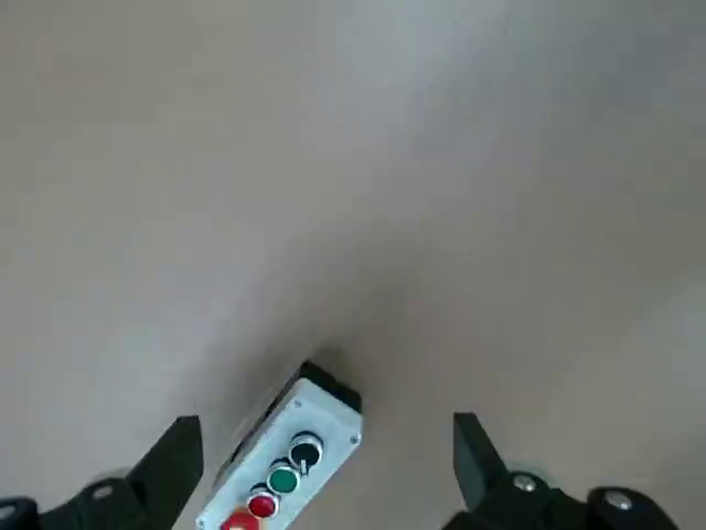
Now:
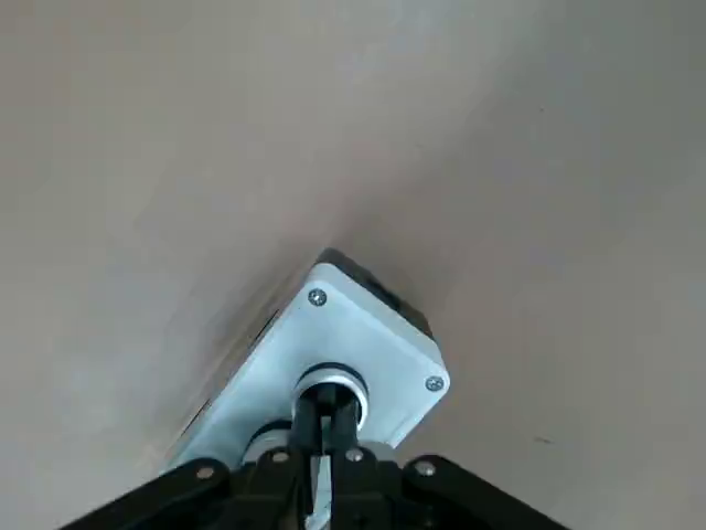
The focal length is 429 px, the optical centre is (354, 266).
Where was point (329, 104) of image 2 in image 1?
[302, 290]
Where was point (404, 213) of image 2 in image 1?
[344, 342]
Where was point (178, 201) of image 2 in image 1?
[224, 337]
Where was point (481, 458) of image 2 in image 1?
[395, 469]
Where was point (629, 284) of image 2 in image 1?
[469, 375]
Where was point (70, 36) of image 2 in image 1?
[169, 261]
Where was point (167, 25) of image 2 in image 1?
[218, 255]
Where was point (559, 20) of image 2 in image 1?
[418, 249]
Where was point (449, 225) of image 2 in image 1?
[368, 347]
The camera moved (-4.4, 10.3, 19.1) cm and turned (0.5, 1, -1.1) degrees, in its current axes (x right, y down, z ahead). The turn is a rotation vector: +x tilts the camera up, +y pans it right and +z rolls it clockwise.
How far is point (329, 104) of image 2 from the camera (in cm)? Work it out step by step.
Match in image 1: (302, 290)
Lens distortion: small
With the camera's turn undone = (302, 290) rotated by (-0.5, -1, 1.1) degrees = (294, 293)
Shift in y = 293 - 104 = 189 px
Pixels from centre = 293 - 266 = 27 px
Depth = (focal length × move down - pixels from centre × move ahead) / shift = (429 × 10.3 - 27 × 19.1) / 189 = (4418.7 - 515.7) / 189 = 3903 / 189 = 20.7 cm
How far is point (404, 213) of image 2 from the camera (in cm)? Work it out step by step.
Match in image 1: (344, 342)
Lens distortion: small
With the camera's turn undone = (344, 342) rotated by (-0.5, -1, 1.1) degrees = (335, 346)
Shift in y = 346 - 213 = 133 px
Pixels from centre = 346 - 266 = 80 px
Depth = (focal length × move down - pixels from centre × move ahead) / shift = (429 × 10.3 - 80 × 19.1) / 133 = (4418.7 - 1528) / 133 = 2890.7 / 133 = 21.7 cm
